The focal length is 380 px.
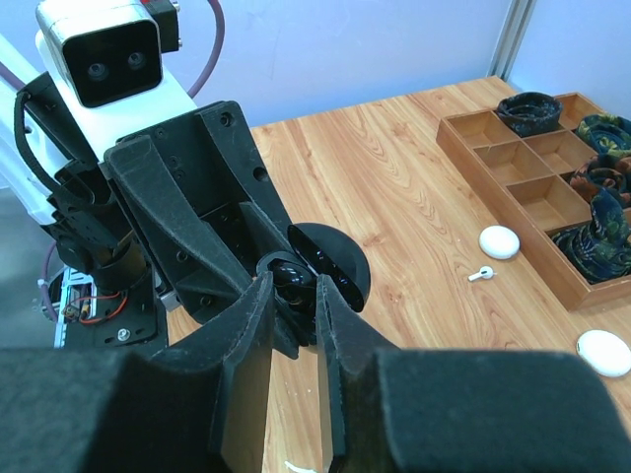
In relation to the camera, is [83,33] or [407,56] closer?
[83,33]

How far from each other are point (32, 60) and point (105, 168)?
0.534m

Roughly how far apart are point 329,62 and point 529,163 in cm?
38.3

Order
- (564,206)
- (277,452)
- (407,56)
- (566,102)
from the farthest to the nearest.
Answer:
(407,56) → (566,102) → (564,206) → (277,452)

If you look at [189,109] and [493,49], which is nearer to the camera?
[189,109]

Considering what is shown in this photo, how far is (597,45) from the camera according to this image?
2.018 feet

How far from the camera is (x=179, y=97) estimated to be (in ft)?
0.664

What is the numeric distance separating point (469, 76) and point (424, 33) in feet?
0.549

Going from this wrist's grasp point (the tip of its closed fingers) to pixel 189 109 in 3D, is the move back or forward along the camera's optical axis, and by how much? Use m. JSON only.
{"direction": "forward", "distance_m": 0.055}

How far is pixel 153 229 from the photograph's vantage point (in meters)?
0.189

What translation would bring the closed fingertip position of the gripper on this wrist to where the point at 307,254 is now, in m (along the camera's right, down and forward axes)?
(0.004, -0.011, 0.016)

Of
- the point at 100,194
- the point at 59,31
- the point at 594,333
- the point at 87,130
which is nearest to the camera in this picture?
the point at 59,31

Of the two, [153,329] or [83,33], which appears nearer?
[83,33]

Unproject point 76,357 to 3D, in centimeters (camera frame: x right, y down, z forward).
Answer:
(-2.1, 1.1, 3.4)

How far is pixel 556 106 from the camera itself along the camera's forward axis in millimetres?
593

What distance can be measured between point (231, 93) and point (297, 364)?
494 mm

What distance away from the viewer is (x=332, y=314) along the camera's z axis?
0.334 ft

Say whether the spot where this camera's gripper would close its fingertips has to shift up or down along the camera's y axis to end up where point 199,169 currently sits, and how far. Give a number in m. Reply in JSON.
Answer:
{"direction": "up", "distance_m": 0.053}

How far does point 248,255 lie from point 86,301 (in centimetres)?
36.4

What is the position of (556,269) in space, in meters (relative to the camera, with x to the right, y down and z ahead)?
(0.291, 0.042, 0.453)

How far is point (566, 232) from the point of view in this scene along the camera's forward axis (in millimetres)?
473

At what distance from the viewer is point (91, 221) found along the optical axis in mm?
308

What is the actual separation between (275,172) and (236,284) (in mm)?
478

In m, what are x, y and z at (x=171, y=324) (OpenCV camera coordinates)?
(-0.171, 0.109, 0.460)

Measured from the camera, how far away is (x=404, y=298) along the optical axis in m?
0.472

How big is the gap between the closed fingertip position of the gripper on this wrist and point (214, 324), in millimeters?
58

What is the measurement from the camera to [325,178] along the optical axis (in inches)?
24.19
